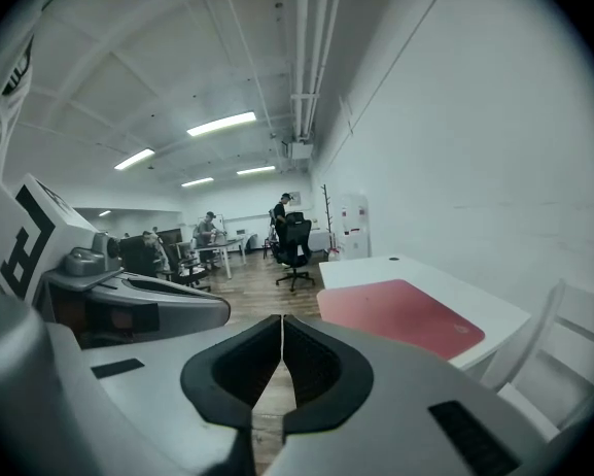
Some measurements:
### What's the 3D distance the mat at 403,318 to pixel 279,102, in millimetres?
3572 millimetres

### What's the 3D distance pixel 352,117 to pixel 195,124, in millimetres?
2912 millimetres

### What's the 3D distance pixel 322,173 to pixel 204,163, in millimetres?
3378 millimetres

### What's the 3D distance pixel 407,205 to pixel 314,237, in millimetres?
2335 millimetres

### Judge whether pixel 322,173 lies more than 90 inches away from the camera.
Yep

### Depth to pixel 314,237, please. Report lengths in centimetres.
334.2 centimetres

